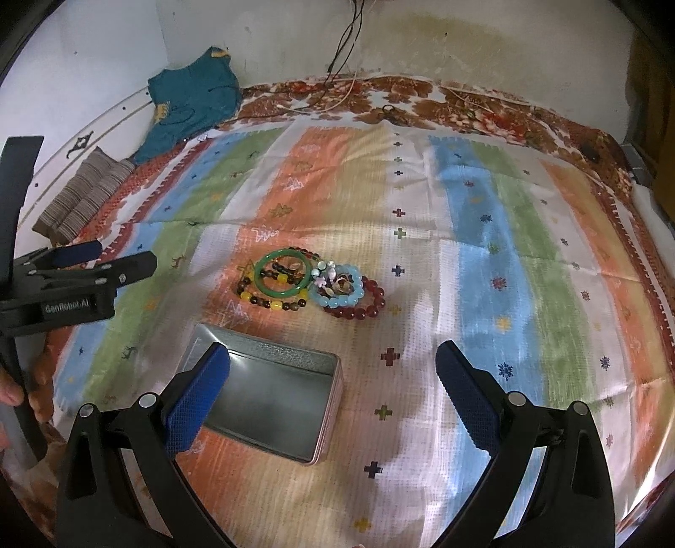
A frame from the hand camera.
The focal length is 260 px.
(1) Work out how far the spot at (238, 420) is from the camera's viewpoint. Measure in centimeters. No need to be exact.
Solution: The camera is separated from the spot at (238, 420) by 22 centimeters.
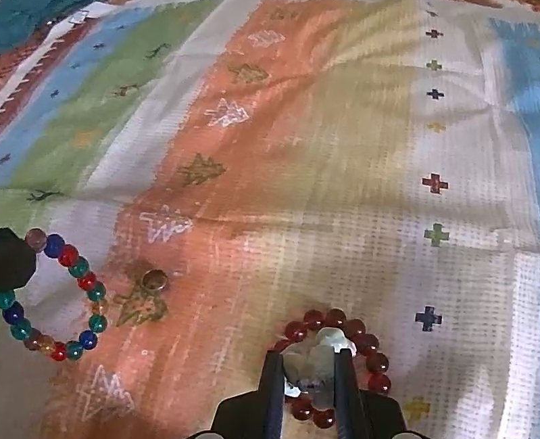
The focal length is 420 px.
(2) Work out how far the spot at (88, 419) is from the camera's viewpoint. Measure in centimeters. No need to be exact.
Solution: The camera is separated from the spot at (88, 419) by 23 centimeters.
